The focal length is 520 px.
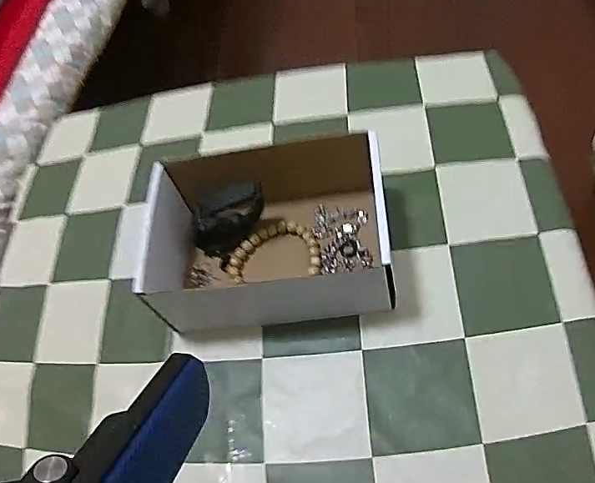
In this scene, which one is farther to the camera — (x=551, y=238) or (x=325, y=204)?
(x=325, y=204)

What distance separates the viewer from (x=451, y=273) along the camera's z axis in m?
0.391

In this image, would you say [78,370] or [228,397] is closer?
[228,397]

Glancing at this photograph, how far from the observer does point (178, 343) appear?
16.22 inches

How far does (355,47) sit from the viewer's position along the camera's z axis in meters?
1.249

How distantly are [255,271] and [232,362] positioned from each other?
0.262 ft

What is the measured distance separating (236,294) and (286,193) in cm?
12.7

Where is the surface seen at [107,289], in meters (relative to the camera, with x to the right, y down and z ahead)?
(-0.179, 0.045, 0.455)

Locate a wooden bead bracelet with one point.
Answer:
(276, 244)

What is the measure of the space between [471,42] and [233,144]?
928 millimetres

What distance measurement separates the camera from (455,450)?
1.053ft

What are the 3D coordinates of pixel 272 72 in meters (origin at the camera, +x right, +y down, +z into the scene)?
(-0.074, -0.421, 1.255)

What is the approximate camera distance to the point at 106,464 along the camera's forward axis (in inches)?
3.20

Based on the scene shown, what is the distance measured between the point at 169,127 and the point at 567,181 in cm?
77.1

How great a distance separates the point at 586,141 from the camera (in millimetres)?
957

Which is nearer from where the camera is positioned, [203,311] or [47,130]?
[203,311]

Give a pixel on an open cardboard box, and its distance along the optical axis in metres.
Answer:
(263, 302), 0.364 metres

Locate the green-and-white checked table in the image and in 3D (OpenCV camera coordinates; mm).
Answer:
(421, 447), at (80, 143, 328)

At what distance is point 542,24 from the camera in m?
1.181

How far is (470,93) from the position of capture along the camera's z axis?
0.487 m
